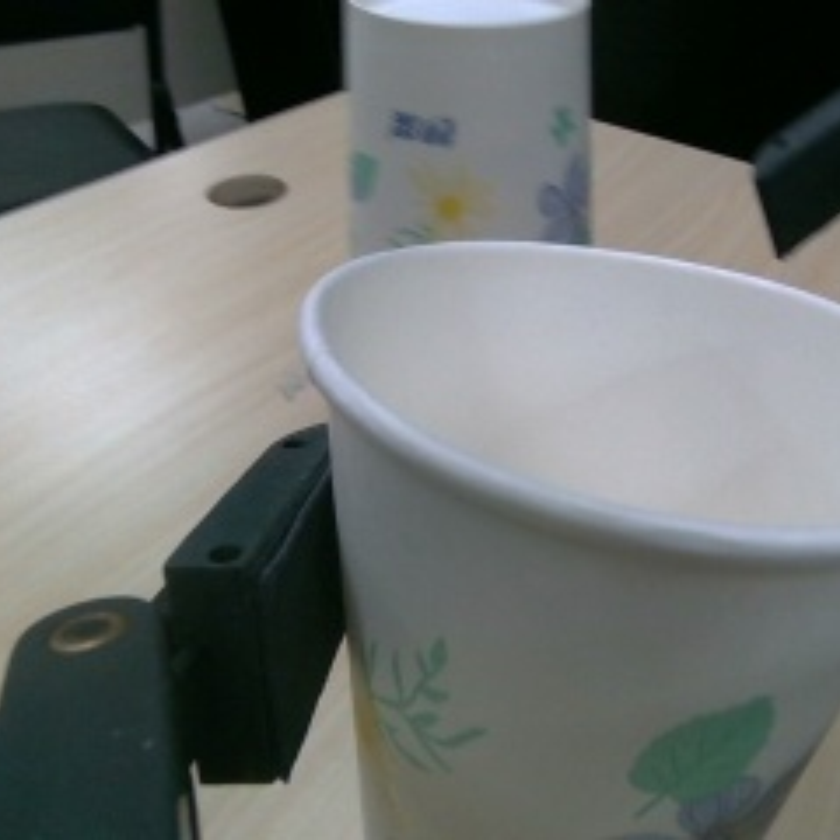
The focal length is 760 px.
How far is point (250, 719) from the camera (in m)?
0.069
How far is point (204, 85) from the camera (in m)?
1.686
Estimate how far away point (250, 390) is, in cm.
33.8
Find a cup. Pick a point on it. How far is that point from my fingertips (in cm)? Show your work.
Where the fingertips would meet: pixel (590, 470), depth ≈ 11.4 cm
Cup: pixel (467, 68), depth ≈ 15.2 cm
Forward = object depth - fingertip depth = 15.2 - 11.4 = 3.8 cm
Right of the fingertips ≈ -2.1 cm
Down from the fingertips ≈ -7.8 cm
Total distance = sqrt(forward^2 + right^2 + down^2) = sqrt(3.8^2 + (-2.1)^2 + (-7.8)^2) = 8.9 cm
